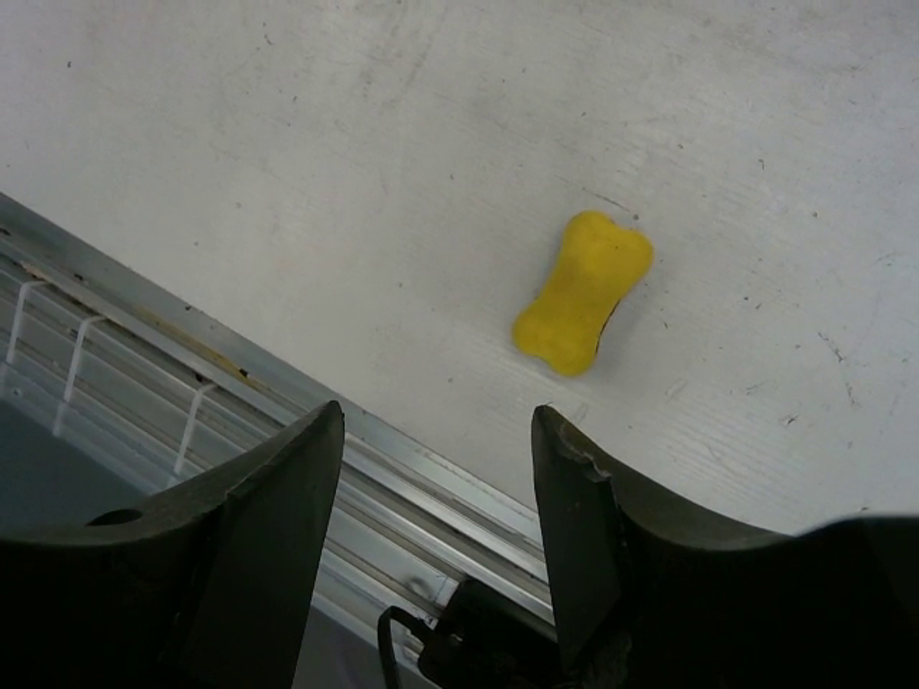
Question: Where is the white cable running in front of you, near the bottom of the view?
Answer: The cable there is black, not white.

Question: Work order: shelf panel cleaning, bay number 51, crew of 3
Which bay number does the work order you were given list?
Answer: Bay number 51

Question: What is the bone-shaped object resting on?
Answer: It is resting on a scuffed white surface.

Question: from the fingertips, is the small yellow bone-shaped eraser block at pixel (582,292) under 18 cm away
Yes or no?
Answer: Yes

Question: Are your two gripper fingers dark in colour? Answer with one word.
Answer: Yes

